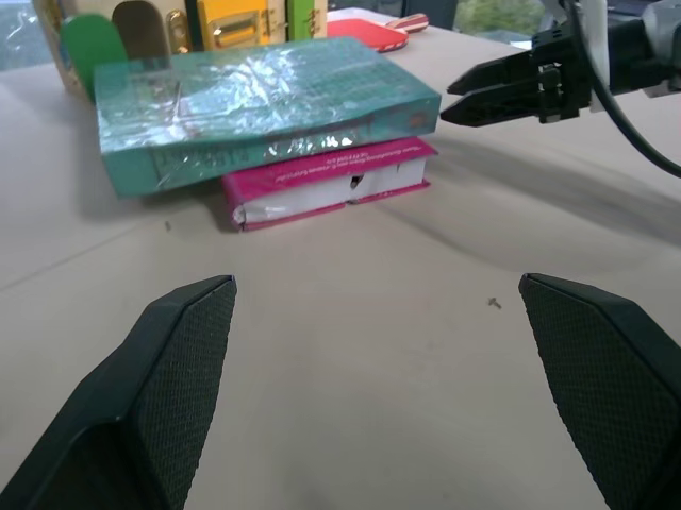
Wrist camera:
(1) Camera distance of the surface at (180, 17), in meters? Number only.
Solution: 0.39
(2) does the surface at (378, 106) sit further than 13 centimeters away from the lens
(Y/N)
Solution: Y
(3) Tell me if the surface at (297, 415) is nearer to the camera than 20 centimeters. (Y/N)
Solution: Y
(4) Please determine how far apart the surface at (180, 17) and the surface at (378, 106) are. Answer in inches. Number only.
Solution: 9
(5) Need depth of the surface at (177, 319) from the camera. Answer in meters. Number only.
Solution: 0.07
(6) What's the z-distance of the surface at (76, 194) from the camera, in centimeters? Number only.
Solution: 29
